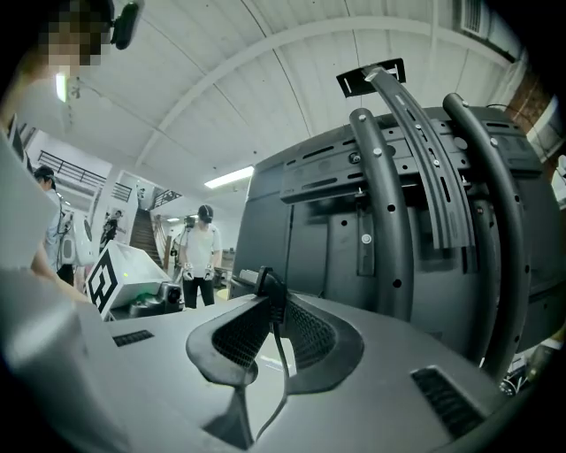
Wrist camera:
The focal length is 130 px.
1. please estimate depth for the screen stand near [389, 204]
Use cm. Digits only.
14.3
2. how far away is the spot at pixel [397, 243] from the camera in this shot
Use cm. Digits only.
12.9
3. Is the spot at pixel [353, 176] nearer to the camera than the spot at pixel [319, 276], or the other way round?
spot at pixel [353, 176]
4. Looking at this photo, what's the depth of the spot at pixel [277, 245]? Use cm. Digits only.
40.8
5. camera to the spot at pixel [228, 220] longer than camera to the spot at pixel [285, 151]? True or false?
true
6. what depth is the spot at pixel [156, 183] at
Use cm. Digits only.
264.6
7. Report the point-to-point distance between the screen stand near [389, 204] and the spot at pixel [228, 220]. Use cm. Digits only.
500.8
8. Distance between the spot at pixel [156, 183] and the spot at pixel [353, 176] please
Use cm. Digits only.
417.6
